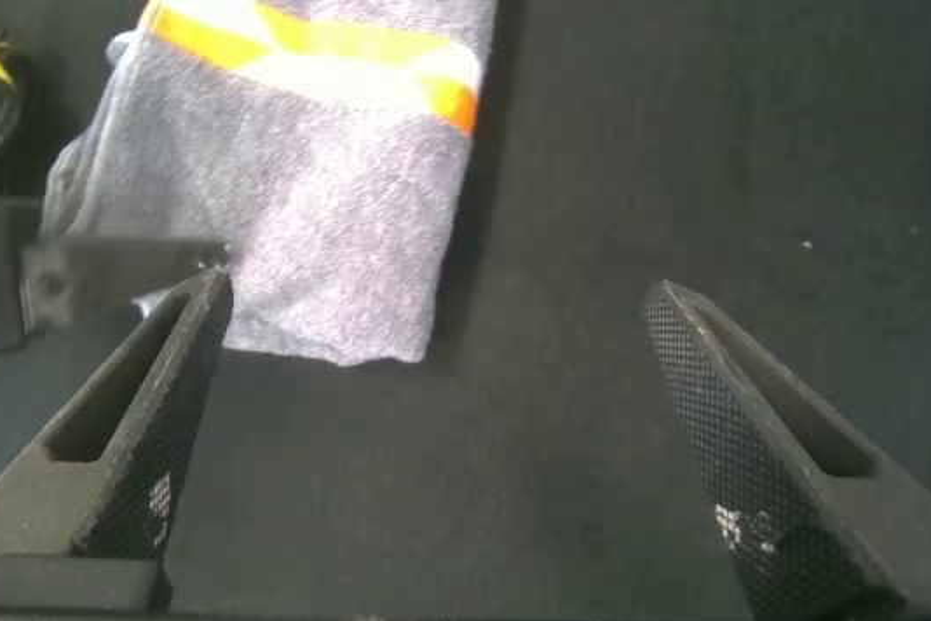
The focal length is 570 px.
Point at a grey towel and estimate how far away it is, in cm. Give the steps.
Location: (311, 177)
Opposite edges: (102, 100), (436, 280)
Span in the image = √((436 − 102)² + (280 − 100)²) = 379 px
Actual span ≈ 16.3 cm
Distance from the camera = focal length × actual span ÷ span in the image = 570 × 16.3 ÷ 379 = 24.5 cm
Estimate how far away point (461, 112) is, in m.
0.241
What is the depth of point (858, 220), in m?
0.234
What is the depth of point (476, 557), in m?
0.265
